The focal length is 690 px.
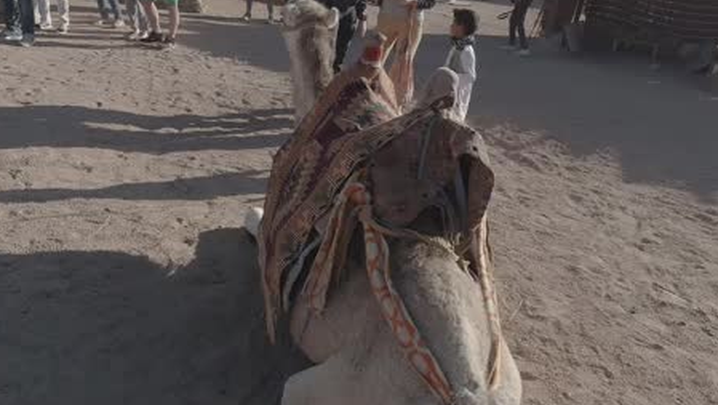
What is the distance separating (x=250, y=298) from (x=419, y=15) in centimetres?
359

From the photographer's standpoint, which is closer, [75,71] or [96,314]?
[96,314]

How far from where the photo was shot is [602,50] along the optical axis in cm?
1329

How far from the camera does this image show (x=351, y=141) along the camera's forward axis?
251cm

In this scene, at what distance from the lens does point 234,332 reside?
3.29 meters

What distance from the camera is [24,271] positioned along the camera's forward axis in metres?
3.63

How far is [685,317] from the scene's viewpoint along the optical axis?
3944 millimetres

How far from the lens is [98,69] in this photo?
24.3 feet

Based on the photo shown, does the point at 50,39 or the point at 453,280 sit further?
the point at 50,39

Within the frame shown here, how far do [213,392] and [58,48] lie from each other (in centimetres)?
642

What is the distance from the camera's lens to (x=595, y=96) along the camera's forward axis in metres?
9.47

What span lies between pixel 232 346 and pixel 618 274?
2.53 meters

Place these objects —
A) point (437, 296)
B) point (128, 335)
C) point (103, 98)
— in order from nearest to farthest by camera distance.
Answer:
point (437, 296), point (128, 335), point (103, 98)

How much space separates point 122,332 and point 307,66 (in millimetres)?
1710

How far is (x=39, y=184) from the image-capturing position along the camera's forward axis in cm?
466

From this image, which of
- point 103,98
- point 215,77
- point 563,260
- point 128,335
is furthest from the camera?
point 215,77

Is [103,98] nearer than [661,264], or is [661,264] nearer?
[661,264]

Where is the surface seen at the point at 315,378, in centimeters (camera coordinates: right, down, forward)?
(-14, 55, 219)

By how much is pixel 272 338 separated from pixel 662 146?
19.4ft

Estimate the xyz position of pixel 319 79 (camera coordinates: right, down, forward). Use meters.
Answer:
(-0.22, -0.69, 3.87)

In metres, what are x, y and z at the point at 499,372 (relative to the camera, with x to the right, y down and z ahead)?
(0.41, 0.50, 2.03)

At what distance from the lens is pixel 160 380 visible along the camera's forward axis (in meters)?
2.96

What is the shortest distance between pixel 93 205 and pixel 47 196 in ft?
1.08
